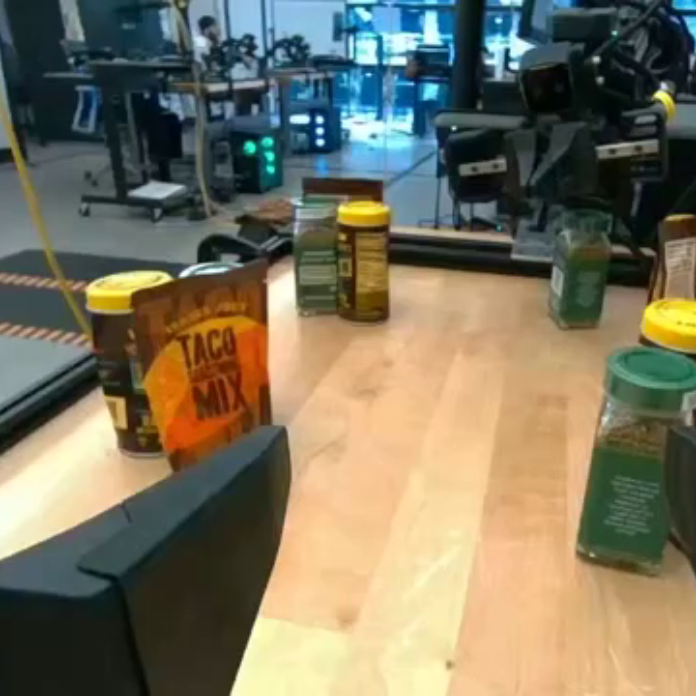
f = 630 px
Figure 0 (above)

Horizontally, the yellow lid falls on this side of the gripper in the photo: right
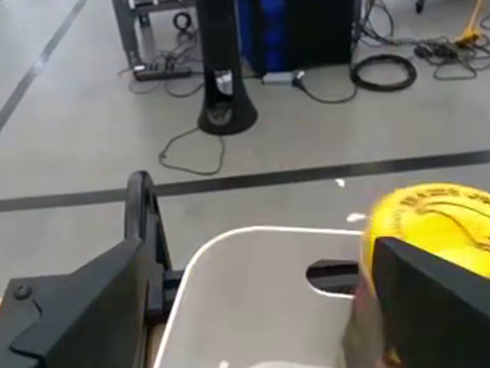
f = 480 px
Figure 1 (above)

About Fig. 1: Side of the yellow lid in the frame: right.
